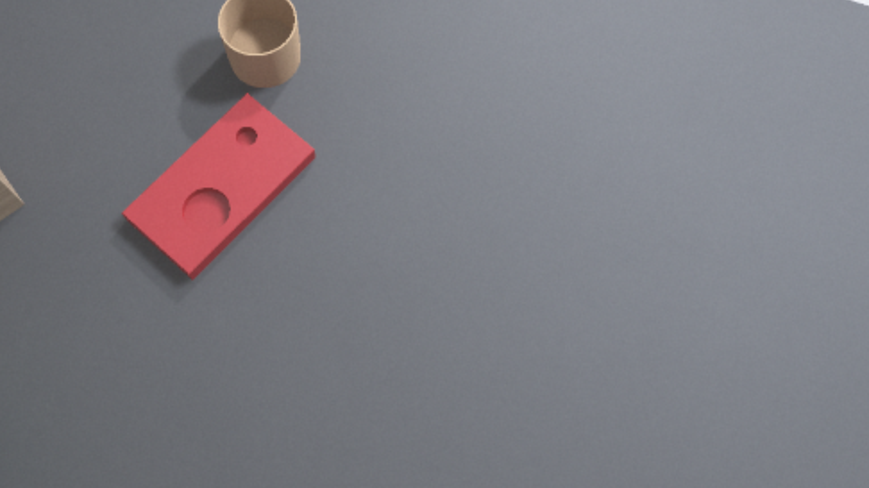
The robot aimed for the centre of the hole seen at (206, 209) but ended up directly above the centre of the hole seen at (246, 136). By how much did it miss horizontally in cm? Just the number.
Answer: 4.6
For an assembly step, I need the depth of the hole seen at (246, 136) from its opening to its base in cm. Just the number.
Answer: 0.6
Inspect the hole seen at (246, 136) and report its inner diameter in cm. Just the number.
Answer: 1.1
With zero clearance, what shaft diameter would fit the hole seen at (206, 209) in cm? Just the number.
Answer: 2.5
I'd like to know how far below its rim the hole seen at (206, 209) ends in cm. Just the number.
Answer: 0.5
